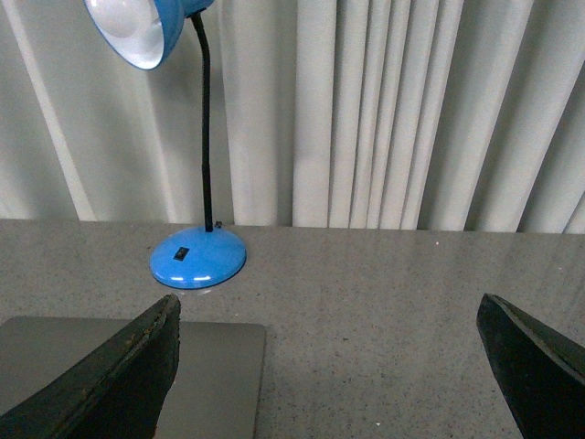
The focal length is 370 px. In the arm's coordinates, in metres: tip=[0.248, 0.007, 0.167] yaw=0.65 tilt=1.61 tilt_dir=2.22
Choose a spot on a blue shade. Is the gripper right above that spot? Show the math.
Blue shade: pixel (142, 27)
Going straight down, the gripper lands: below the picture
Gap right in the picture ≈ -0.160 m
Gap up in the picture ≈ 0.331 m
Picture right, in the arm's axes = (cos(yaw), sin(yaw)) = (cos(0.65), sin(0.65)) = (0.796, 0.605)
Picture up, in the arm's axes = (-sin(yaw), cos(yaw)) = (-0.605, 0.796)
Move = gap right × picture right + gap up × picture up = -0.160 × (0.796, 0.605) + 0.331 × (-0.605, 0.796) = (-0.328, 0.167) m
Goal = tip + move = (0.248, 0.007) + (-0.328, 0.167) = (-0.080, 0.174) m
Distance to move = √((-0.328)² + 0.167²) = 0.368 m
Lined up (within 0.02 m)? 0.368 ≥ 0.02, so no
